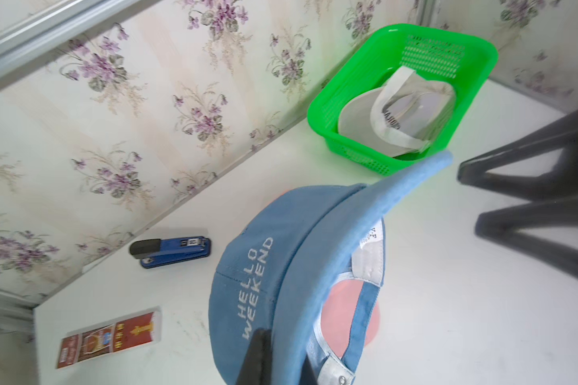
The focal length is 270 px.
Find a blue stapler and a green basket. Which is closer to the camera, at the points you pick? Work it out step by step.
Blue stapler: pixel (157, 252), depth: about 52.4 cm
Green basket: pixel (449, 57), depth: about 61.9 cm
Depths: 52.4 < 61.9
Answer: blue stapler
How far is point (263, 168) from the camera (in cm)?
64.0
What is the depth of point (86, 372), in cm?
48.0
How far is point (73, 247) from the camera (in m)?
0.58
